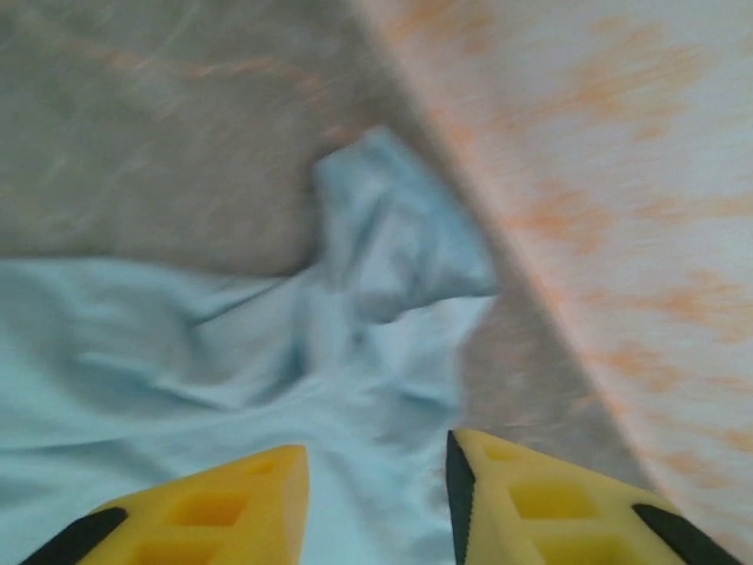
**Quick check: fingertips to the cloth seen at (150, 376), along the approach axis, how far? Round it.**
9 centimeters along the approach axis.

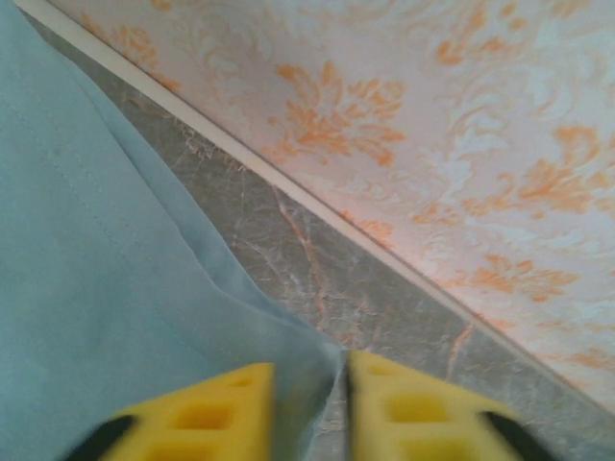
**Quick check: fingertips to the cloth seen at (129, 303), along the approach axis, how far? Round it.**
2 centimeters along the approach axis.

